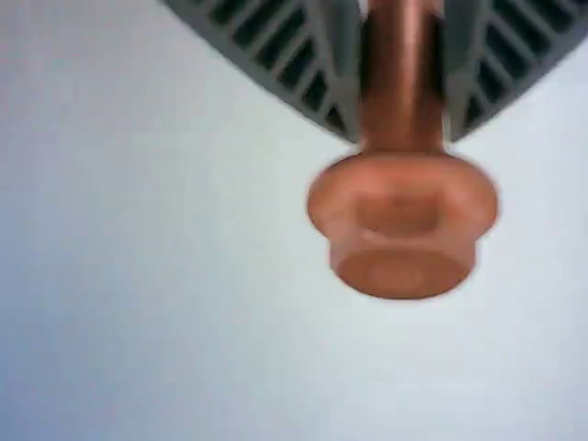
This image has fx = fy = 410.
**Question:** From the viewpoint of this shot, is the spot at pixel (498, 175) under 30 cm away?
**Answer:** Yes

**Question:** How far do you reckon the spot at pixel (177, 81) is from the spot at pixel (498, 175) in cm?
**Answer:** 19.5

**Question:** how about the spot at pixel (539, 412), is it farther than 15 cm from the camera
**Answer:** Yes

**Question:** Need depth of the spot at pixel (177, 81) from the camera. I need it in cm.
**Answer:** 23.9

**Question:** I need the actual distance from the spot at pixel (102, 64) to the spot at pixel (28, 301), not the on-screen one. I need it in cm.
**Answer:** 14.9

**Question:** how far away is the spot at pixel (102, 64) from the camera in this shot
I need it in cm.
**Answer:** 23.7

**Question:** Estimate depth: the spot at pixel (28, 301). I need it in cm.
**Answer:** 25.5

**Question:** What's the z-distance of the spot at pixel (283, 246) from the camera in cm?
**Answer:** 25.1

